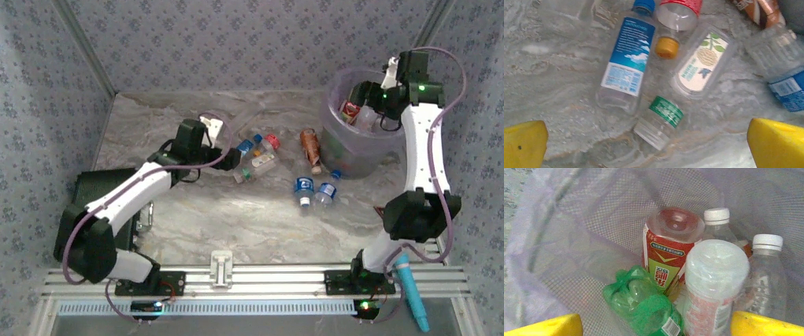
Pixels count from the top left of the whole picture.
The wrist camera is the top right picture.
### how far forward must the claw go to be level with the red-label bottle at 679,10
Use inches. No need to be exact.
Approx. 8 in.

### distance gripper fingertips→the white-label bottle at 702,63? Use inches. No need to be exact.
6 in away.

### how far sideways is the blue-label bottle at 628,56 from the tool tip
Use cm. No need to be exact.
2 cm to the left to line up with the blue-label bottle at 628,56.

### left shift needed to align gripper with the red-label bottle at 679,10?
No

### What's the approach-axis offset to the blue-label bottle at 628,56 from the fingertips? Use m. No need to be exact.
0.13 m.

